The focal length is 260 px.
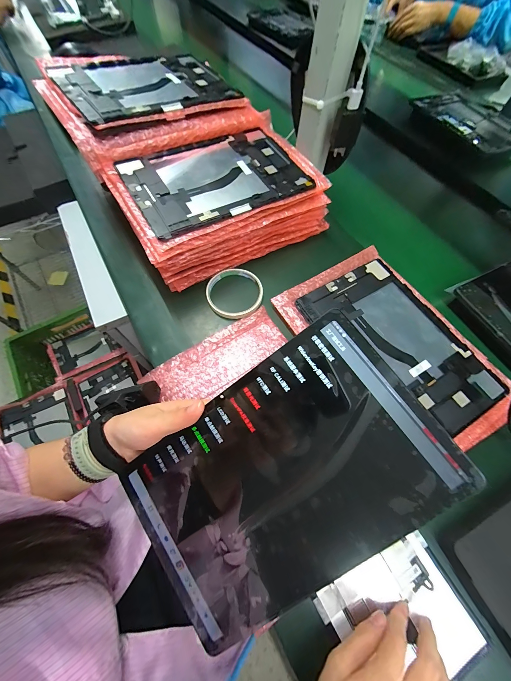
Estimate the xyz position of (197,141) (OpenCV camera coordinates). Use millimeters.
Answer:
(-91, -310, 398)

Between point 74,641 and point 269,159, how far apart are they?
579mm

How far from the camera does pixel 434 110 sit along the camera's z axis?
0.640m

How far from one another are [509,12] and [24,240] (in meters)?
1.998

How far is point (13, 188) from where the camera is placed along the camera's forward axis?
25.59 inches

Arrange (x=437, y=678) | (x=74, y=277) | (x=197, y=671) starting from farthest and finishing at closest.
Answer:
(x=74, y=277)
(x=197, y=671)
(x=437, y=678)

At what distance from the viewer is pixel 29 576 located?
193mm

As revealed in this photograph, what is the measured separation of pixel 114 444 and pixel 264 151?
0.462 metres

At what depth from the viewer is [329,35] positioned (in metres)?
0.299

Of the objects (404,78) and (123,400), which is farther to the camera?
(404,78)

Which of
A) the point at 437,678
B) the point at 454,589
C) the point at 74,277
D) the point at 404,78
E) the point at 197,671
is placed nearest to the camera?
the point at 437,678

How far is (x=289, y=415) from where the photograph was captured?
0.213 metres

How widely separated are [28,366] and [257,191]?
3.486ft

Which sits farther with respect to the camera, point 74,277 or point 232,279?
point 74,277

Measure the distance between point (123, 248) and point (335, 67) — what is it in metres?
0.390

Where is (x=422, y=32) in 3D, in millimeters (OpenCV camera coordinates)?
(554, -1022, 849)

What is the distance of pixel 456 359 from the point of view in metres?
0.339

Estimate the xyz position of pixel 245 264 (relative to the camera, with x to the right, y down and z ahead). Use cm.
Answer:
(-1.6, -12.4, 41.8)

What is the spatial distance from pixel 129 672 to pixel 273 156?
2.298ft

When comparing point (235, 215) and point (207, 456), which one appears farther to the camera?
point (235, 215)

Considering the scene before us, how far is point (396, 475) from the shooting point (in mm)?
191

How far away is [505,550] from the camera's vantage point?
0.827 ft

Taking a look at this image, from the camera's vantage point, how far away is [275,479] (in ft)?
0.682
